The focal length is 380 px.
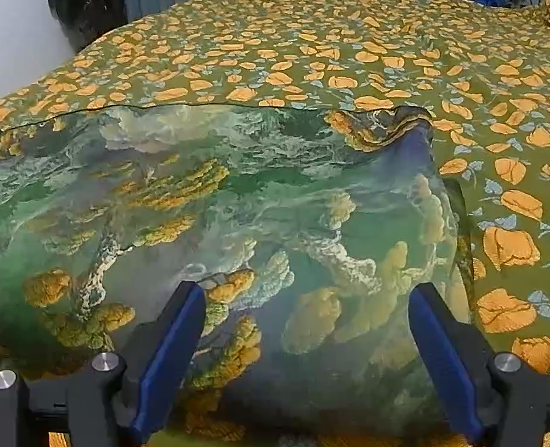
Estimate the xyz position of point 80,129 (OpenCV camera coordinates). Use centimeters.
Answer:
(-18.4, -8.3, 30.9)

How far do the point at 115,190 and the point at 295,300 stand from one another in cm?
14.0

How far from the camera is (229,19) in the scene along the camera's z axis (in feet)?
3.268

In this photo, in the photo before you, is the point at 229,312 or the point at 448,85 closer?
the point at 229,312

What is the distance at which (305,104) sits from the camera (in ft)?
1.525

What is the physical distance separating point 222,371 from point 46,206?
16.2 cm

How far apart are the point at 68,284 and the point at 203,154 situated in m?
0.130

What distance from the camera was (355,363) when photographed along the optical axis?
14.2 centimetres

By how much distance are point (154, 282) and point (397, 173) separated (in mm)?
151

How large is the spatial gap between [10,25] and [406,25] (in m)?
2.157

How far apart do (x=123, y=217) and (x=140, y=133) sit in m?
0.118

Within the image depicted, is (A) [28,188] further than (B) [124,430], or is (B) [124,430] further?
(A) [28,188]

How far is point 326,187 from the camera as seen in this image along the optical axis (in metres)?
0.219

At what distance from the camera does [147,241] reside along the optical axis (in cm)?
18.7

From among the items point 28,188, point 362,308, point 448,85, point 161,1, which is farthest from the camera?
point 161,1

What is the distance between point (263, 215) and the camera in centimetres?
20.0

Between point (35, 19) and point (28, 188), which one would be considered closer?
point (28, 188)

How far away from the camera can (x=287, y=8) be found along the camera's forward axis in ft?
3.563

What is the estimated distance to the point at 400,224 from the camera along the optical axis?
18.3 centimetres

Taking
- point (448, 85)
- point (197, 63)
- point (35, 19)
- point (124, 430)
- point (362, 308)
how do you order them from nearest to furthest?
1. point (124, 430)
2. point (362, 308)
3. point (448, 85)
4. point (197, 63)
5. point (35, 19)

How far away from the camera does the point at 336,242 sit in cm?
17.9

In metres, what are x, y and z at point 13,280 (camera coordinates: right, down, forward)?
(-0.149, 0.036, 0.174)

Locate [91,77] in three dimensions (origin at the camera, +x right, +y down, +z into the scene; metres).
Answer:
(-0.401, -0.301, 0.693)
